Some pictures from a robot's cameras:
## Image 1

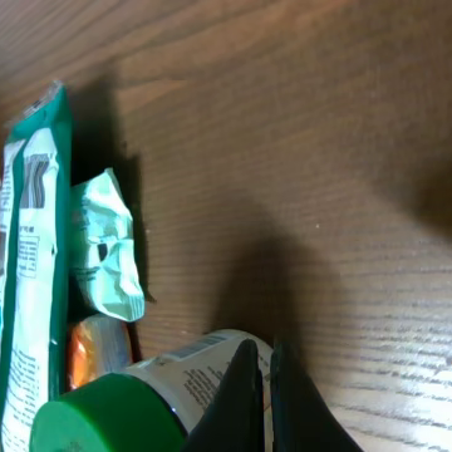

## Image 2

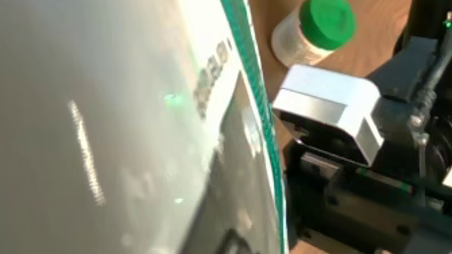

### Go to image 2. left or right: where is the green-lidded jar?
Right

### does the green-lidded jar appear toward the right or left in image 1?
Left

